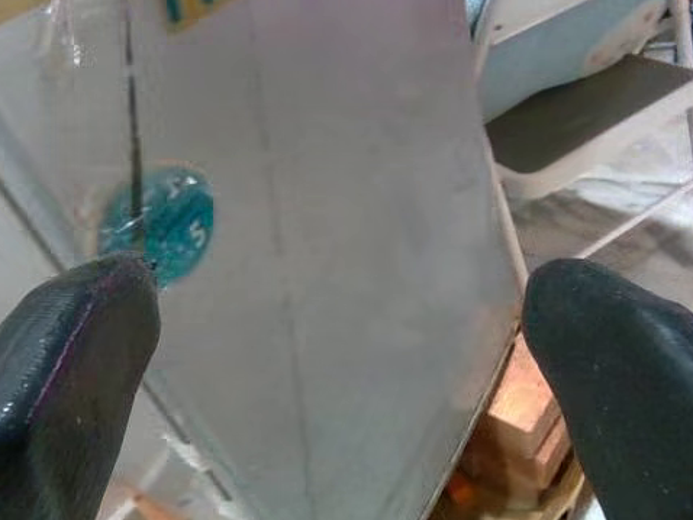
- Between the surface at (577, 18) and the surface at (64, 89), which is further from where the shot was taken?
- The surface at (577, 18)
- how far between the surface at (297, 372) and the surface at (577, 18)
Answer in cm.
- 67.6 cm
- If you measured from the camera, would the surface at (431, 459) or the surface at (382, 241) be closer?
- The surface at (382, 241)
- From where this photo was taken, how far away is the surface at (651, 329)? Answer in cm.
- 7.5 cm
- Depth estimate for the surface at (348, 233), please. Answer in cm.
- 47.6 cm
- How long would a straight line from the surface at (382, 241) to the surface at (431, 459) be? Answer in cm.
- 29.8 cm
